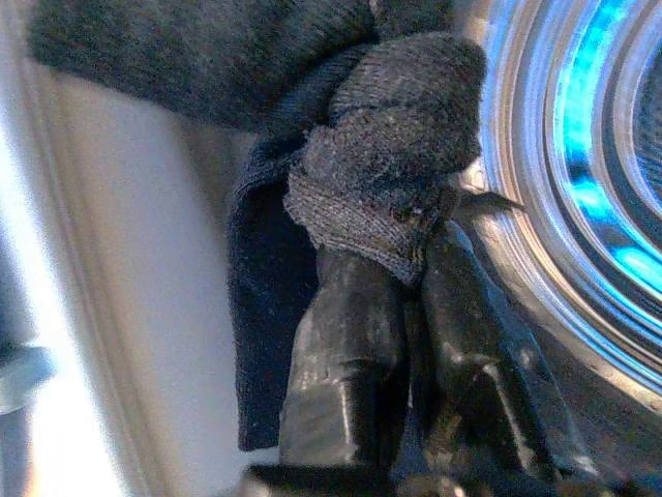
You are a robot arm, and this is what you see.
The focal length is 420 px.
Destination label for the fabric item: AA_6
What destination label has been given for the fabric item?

The destination label for the fabric item is AA_6.

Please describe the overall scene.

A pair of black gripper fingers meets a bunched piece of dark knitted fabric near the centre of the view. To the right is a shiny, ringed metal surface with bright blue reflections, and to the left is a pale, smooth surface.

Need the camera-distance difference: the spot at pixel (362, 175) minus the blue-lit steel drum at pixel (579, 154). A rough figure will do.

roughly -17 in

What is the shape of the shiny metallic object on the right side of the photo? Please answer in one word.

Round

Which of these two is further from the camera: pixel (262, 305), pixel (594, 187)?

pixel (594, 187)

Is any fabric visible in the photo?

Yes, dark fabric is visible.

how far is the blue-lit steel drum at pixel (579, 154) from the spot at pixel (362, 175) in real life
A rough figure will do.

roughly 20 in

